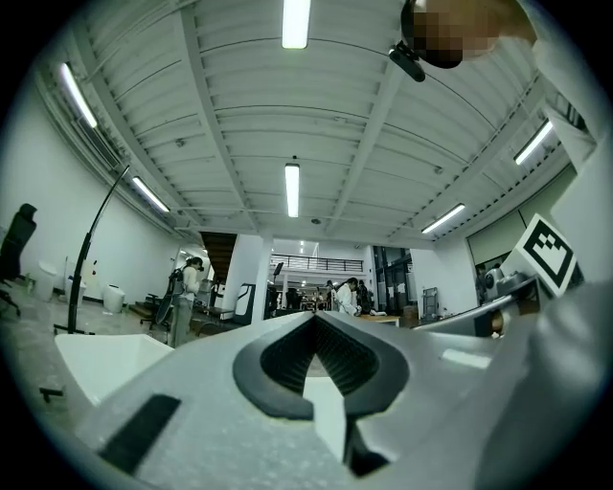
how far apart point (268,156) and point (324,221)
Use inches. 78.5 inches
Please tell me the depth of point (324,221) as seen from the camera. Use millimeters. 3449 millimeters
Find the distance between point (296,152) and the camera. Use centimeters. 178.1 centimeters
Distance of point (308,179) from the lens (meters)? 2.227 meters
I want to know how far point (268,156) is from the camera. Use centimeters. 184.0 centimeters
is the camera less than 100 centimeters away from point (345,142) no
